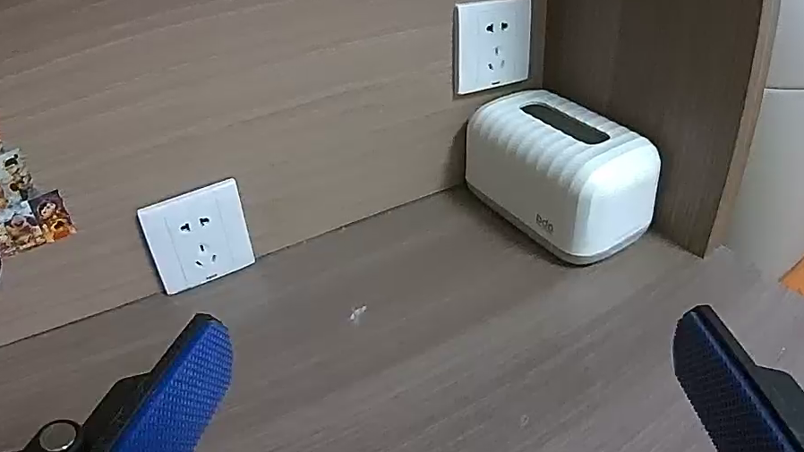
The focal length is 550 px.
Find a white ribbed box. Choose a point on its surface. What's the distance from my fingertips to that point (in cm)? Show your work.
Where the fingertips would meet: at (458, 320), depth ≈ 12.9 cm
White ribbed box: at (561, 175), depth ≈ 42.8 cm
Ahead = object depth - fingertip depth = 42.8 - 12.9 = 29.9 cm
Right of the fingertips ≈ 8.4 cm
Down from the fingertips ≈ -3.1 cm
Straight-line distance = √(ahead² + right² + down²) = √(29.9² + 8.4² + (-3.1)²) = 31.2 cm
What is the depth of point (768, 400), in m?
0.073
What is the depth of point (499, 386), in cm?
34.9
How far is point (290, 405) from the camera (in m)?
0.331
